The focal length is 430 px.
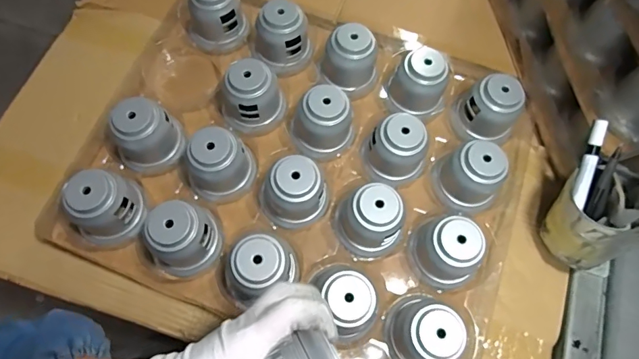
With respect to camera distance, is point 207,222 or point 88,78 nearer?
point 207,222

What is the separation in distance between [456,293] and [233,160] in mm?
322

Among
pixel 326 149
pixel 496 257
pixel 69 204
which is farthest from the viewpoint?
pixel 326 149

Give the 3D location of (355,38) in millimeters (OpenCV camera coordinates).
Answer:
(49, -190, 576)

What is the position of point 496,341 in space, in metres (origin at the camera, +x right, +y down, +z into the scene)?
(0.220, 0.201, 0.533)

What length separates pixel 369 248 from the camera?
1.800 feet

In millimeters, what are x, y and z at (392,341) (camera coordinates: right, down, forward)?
(86, 192, 508)

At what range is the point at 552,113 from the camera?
62.3 centimetres

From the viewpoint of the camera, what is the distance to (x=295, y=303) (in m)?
0.278

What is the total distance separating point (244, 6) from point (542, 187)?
52.8cm

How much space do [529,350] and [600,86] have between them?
0.346 m

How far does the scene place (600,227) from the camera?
0.472m

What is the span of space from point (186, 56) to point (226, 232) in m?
0.285

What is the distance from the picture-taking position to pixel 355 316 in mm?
455

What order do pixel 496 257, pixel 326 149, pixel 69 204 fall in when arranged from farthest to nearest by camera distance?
pixel 326 149 > pixel 496 257 > pixel 69 204

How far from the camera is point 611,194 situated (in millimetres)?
504

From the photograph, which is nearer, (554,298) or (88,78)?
(554,298)

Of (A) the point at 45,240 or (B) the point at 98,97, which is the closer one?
(A) the point at 45,240

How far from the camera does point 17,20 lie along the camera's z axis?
159.7 cm

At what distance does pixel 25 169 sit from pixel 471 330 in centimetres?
61.2

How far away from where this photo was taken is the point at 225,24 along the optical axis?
0.621 m

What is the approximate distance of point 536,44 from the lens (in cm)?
64.7

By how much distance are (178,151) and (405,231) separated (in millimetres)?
321
